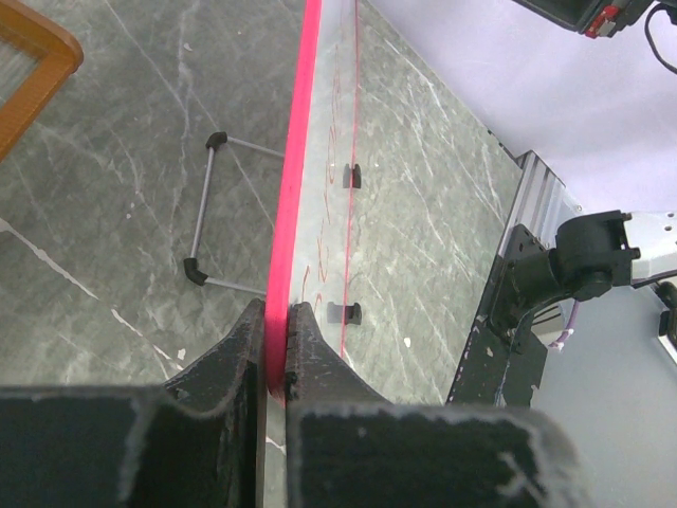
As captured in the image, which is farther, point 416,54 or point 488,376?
point 416,54

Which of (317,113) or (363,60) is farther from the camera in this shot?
(363,60)

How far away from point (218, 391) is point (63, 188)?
33.3cm

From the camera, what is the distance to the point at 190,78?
1.456 feet

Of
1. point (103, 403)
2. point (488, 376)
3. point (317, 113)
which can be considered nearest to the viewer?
point (103, 403)

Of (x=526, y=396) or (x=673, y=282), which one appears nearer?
(x=526, y=396)

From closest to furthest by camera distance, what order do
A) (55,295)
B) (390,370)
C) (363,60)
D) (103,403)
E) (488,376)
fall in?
1. (103,403)
2. (55,295)
3. (390,370)
4. (488,376)
5. (363,60)

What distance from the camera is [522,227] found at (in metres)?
0.693

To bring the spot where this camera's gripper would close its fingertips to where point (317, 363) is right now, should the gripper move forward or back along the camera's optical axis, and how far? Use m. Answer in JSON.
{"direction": "back", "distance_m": 0.056}

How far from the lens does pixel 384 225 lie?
0.539 m

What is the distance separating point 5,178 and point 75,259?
0.078 metres

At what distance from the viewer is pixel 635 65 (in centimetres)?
66.9

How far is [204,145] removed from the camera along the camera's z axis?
42.6 centimetres

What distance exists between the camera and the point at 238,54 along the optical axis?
49.3 cm

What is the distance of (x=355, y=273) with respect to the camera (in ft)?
1.598

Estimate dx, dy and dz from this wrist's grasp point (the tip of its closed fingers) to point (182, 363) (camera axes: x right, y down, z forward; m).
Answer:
(-0.103, 0.067, 0.198)

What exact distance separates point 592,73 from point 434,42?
0.239 m

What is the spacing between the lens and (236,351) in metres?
0.096

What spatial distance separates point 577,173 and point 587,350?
12.12 inches

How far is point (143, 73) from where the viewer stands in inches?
16.28

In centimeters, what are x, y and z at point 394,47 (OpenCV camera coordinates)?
(8.1, -30.9, 68.9)

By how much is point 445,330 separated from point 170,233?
0.327 m

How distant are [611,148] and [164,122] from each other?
2.278 feet

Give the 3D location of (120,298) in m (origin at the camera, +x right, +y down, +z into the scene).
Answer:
(-0.167, 0.034, 0.335)

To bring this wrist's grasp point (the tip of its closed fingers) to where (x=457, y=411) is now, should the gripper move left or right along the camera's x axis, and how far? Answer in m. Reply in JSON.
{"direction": "right", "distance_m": 0.027}

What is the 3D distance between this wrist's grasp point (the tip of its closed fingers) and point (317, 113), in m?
0.077

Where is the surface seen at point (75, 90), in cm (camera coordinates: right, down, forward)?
(-22.4, -13.9, 36.9)
